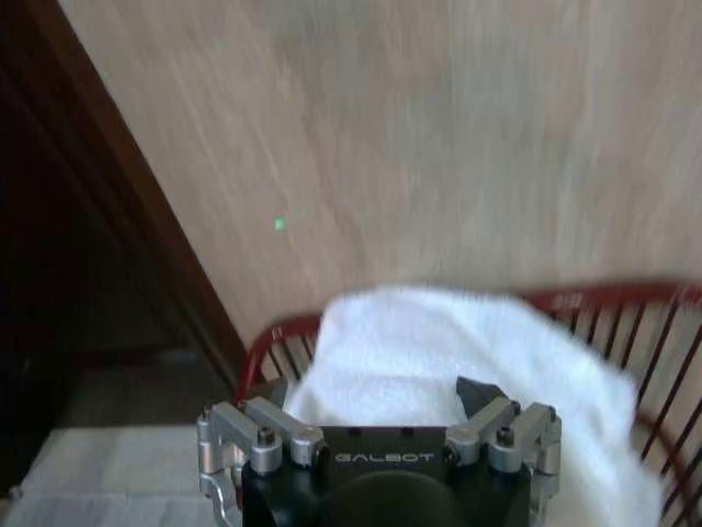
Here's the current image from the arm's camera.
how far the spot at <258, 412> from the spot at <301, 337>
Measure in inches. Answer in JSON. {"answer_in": 7.7}
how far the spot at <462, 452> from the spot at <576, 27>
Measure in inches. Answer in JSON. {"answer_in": 7.1}
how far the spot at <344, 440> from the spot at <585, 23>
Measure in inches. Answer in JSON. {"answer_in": 8.0}
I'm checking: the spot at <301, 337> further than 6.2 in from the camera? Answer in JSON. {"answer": true}
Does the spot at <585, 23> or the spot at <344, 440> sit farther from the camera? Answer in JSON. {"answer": "spot at <585, 23>"}
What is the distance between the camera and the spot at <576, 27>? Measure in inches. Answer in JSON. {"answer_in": 7.5}
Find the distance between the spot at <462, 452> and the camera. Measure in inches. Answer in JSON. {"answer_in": 4.9}
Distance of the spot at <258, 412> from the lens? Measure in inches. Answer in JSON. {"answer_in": 5.8}
